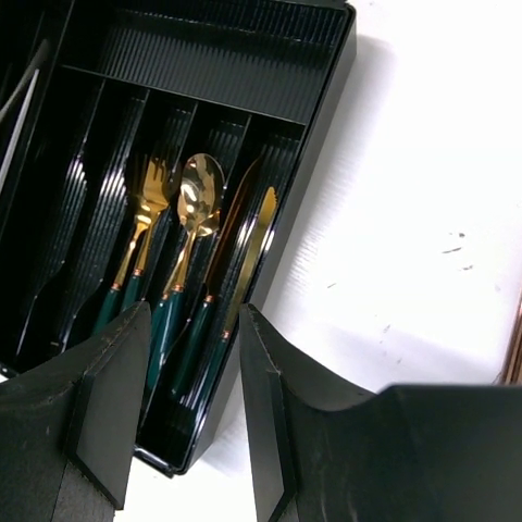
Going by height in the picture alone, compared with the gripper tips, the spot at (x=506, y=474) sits lower.
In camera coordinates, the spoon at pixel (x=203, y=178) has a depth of 295 mm.
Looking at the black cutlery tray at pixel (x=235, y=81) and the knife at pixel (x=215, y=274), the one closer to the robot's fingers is the knife.
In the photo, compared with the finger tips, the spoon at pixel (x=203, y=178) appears higher.
